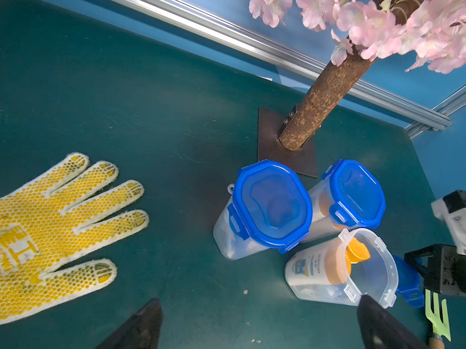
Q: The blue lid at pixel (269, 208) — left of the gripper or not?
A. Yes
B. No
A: B. No
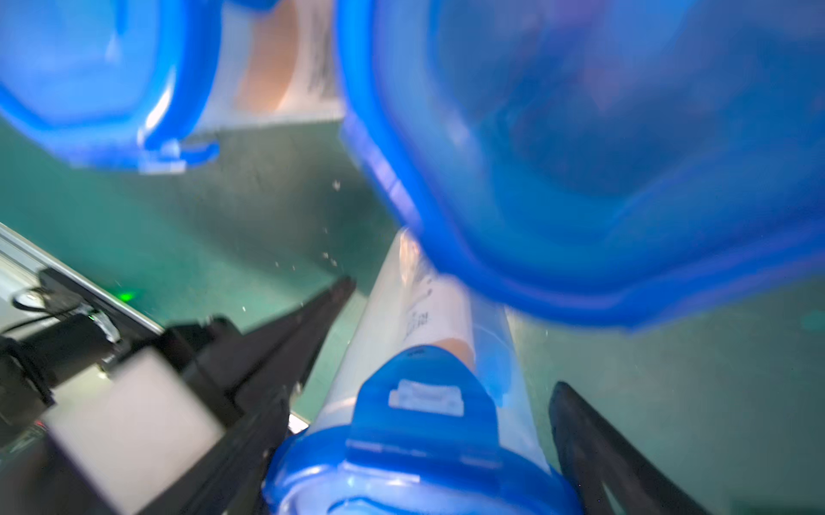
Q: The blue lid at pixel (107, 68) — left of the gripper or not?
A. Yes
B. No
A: A. Yes
